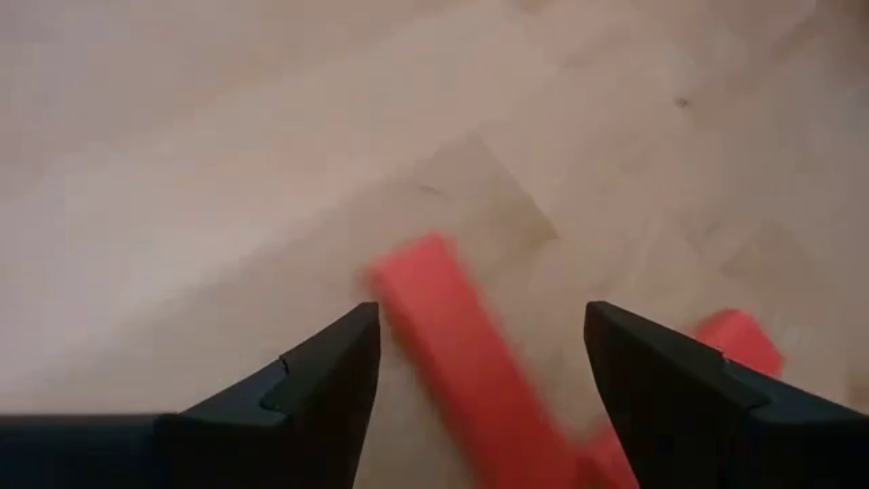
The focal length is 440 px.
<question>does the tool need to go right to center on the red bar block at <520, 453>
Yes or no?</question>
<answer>yes</answer>
